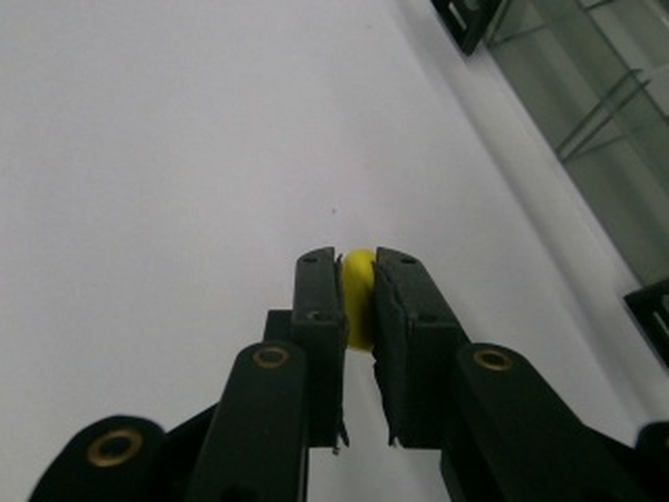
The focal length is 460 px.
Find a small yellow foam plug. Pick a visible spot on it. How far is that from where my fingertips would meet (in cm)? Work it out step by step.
Where the fingertips would meet: at (344, 277), depth ~ 11.2 cm
Small yellow foam plug: at (356, 268), depth ~ 9.1 cm
Ahead = object depth - fingertip depth = 9.1 - 11.2 = -2.1 cm
Right of the fingertips ~ 0.1 cm
Down from the fingertips ~ -0.3 cm
Straight-line distance = sqrt(ahead**2 + right**2 + down**2) = sqrt((-2.1)**2 + 0.1**2 + (-0.3)**2) = 2.1 cm
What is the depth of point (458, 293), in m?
0.137
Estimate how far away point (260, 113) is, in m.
0.160
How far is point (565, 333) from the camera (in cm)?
13.1
